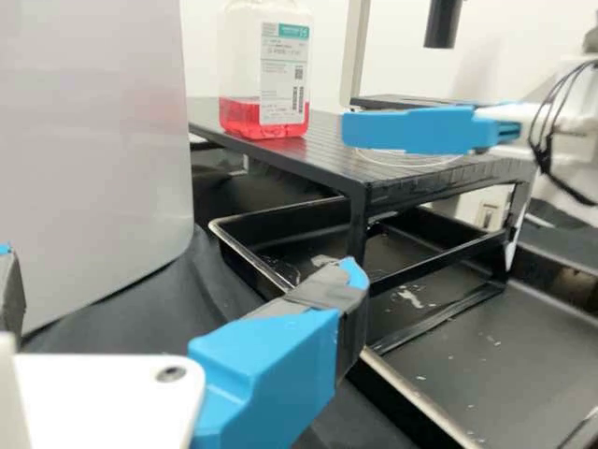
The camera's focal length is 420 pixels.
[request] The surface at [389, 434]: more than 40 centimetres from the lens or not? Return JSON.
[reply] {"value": false}
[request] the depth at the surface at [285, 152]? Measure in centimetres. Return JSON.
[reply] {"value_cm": 34.9}
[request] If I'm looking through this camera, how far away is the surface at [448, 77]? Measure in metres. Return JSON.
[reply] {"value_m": 0.822}
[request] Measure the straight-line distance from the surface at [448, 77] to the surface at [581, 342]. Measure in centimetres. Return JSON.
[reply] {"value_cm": 59.8}
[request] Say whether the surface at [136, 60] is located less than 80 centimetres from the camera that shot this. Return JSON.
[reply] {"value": true}
